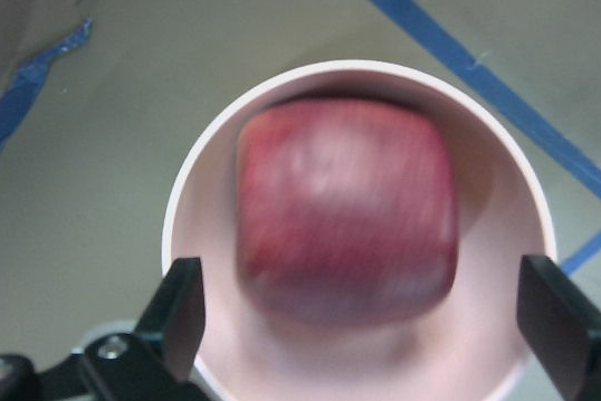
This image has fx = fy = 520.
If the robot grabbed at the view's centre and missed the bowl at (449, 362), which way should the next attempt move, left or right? right
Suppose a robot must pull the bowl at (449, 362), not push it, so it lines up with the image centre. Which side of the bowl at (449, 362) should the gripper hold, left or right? left
